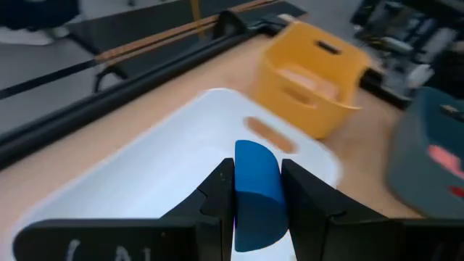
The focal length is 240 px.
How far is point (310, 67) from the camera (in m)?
0.447
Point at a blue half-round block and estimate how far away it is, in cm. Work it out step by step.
Pixel: (262, 223)
Opposite edges: (235, 196), (283, 196)
Span in pixels = 283 - 235 = 48 px
Actual span ≈ 1.7 cm
Distance from the camera = focal length · actual span / span in pixels = 240 · 1.7 / 48 = 8.5 cm
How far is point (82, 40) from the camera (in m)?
1.648
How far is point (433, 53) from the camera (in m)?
0.431
